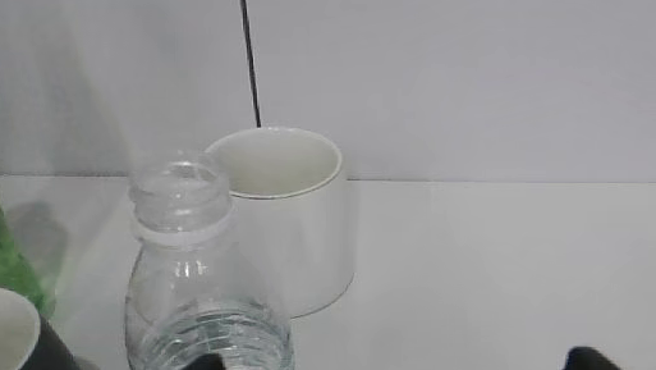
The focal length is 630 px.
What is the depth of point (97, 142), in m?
0.492
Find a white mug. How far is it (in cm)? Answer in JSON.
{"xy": [293, 197], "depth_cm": 32.8}
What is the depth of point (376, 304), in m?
0.388
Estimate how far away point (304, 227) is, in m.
0.342
